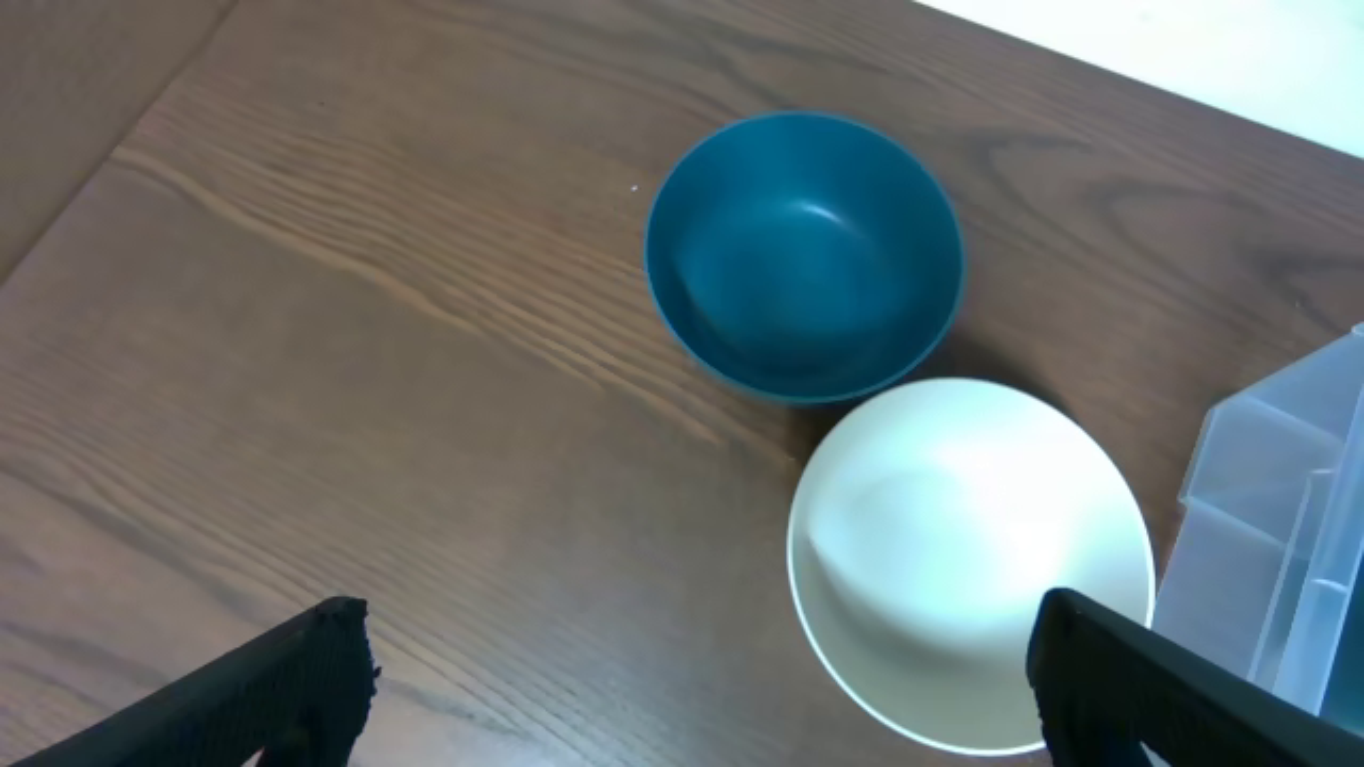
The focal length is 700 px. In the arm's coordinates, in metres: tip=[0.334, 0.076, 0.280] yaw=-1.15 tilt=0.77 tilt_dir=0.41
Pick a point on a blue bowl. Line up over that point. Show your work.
Blue bowl: pixel (802, 237)
Going straight down, the gripper lands at: (675, 614)
Gap right in the image ≈ 0.075 m
Gap up in the image ≈ 0.225 m
Image right, in the arm's axes = (cos(yaw), sin(yaw)) = (cos(-1.15), sin(-1.15)) = (0.408, -0.913)
Image up, in the arm's axes = (-sin(yaw), cos(yaw)) = (0.913, 0.408)
Move = gap right × image right + gap up × image up = 0.075 × (0.408, -0.913) + 0.225 × (0.913, 0.408) = (0.236, 0.023) m
Goal = tip + move = (0.334, 0.076) + (0.236, 0.023) = (0.570, 0.099) m
Distance to move = √(0.236² + 0.023²) = 0.237 m
Lined up before the move (within 0.02 m)? 0.237 ≥ 0.02, so no
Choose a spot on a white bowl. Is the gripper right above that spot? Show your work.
White bowl: pixel (964, 510)
Going straight down, the gripper lands at: (675, 614)
Gap right in the image ≈ 0.159 m
Gap up in the image ≈ 0.057 m
Image right, in the arm's axes = (cos(yaw), sin(yaw)) = (cos(-1.15), sin(-1.15)) = (0.408, -0.913)
Image up, in the arm's axes = (-sin(yaw), cos(yaw)) = (0.913, 0.408)
Move = gap right × image right + gap up × image up = 0.159 × (0.408, -0.913) + 0.057 × (0.913, 0.408) = (0.117, -0.122) m
Goal = tip + move = (0.334, 0.076) + (0.117, -0.122) = (0.451, -0.046) m
Distance to move = √(0.117² + (-0.122)²) = 0.169 m
Lined up (within 0.02 m)? 0.169 ≥ 0.02, so no
